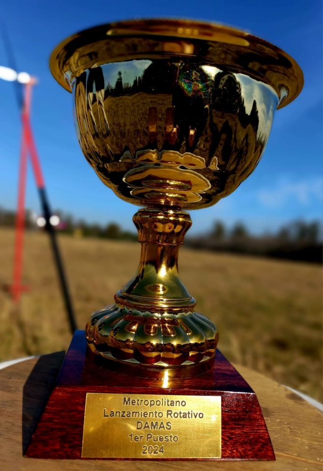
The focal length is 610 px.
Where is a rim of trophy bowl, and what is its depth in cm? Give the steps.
Pixel: (177, 45)
Endpoints: (60, 43), (297, 63)
Size in the image = sqrt((297 - 60)**2 + (63 - 43)**2) = 238 px
True size ~ 12.5 cm
Distance = focal length * true size / size in the image = 610 * 12.5 / 238 = 32.0 cm
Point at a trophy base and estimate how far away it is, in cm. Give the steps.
Pixel: (117, 385)
Endpoints: (45, 409), (262, 419)
Size in the image = sqrt((262 - 45)**2 + (419 - 409)**2) = 217 px
True size ~ 11.8 cm
Distance = focal length * true size / size in the image = 610 * 11.8 / 217 = 33.2 cm
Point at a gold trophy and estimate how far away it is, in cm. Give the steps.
Pixel: (168, 167)
Endpoints: (154, 456), (177, 19)
Size in the image = sqrt((177 - 154)**2 + (456 - 19)**2) = 438 px
True size ~ 24.7 cm
Distance = focal length * true size / size in the image = 610 * 24.7 / 438 = 34.4 cm
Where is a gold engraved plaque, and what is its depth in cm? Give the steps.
Pixel: (151, 427)
Endpoints: (84, 426), (220, 427)
Size in the image = sqrt((220 - 84)**2 + (427 - 426)**2) = 136 px
True size ~ 7.3 cm
Distance = focal length * true size / size in the image = 610 * 7.3 / 136 = 32.7 cm
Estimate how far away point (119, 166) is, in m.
0.36
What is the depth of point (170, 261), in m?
0.38
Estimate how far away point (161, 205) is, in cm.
38.3
